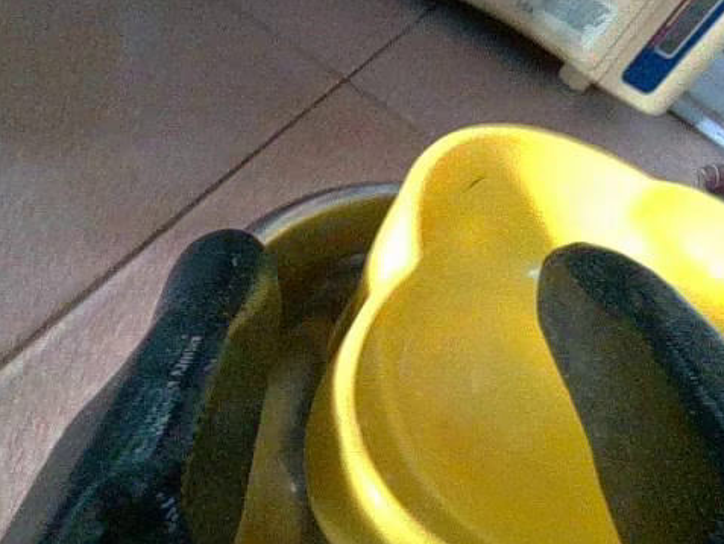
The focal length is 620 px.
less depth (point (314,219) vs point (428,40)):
point (314,219)
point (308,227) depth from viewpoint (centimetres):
14.3
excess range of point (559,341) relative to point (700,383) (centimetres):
3.6
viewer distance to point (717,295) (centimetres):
16.2
